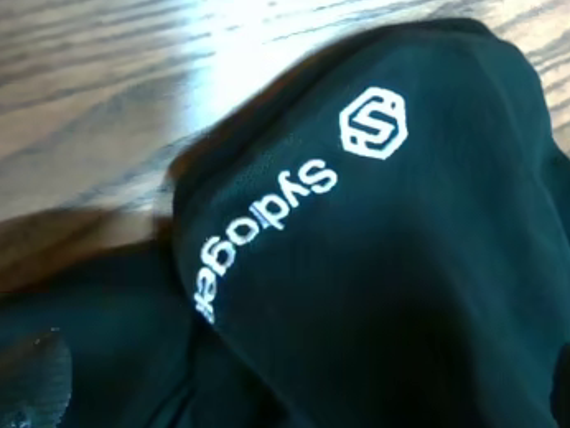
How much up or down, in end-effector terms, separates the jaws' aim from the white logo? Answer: Up: 0.9 inches
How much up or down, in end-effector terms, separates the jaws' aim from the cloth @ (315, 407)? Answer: Down: 1.8 inches
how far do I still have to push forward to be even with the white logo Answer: 2.3 inches
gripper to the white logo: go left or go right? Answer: Right
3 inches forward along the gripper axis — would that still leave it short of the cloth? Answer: No
